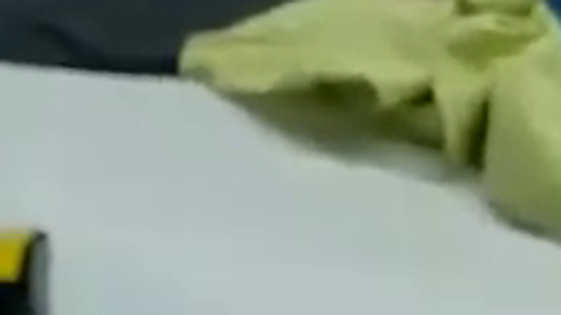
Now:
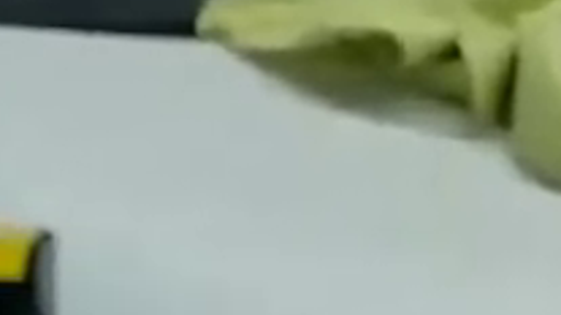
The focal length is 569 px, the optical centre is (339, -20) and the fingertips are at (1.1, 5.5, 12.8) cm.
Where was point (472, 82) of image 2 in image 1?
[444, 126]
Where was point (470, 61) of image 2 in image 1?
[442, 105]
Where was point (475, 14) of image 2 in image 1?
[450, 58]
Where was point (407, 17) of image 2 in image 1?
[383, 61]
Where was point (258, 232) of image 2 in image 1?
[239, 272]
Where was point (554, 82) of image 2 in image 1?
[525, 127]
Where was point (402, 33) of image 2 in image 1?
[377, 78]
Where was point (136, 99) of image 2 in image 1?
[121, 138]
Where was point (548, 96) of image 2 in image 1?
[520, 140]
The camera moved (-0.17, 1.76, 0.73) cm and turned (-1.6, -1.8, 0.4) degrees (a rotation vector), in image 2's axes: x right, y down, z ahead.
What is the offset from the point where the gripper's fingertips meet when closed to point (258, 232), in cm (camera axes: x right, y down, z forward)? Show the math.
In image 1: (239, 272)
Lens distortion: too large to triangulate
Depth by eye ≈ 25.1 cm
Right of the camera ≈ -3.8 cm
Down from the camera ≈ 12.0 cm
Offset = (right, down, depth) − fingertips = (-3.8, 12.0, 25.1) − (1.1, 5.5, 12.8) = (-4.9, 6.5, 12.3) cm
Would closing now pinch that exact spot? no
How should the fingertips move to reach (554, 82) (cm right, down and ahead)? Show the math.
In image 1: (525, 127)
Lens distortion: too large to triangulate
Depth by eye ≈ 27.4 cm
Right of the camera ≈ 11.0 cm
Down from the camera ≈ 5.2 cm
Offset = (right, down, depth) − fingertips = (11.0, 5.2, 27.4) − (1.1, 5.5, 12.8) = (9.9, -0.3, 14.6) cm
Would closing now pinch that exact spot? no
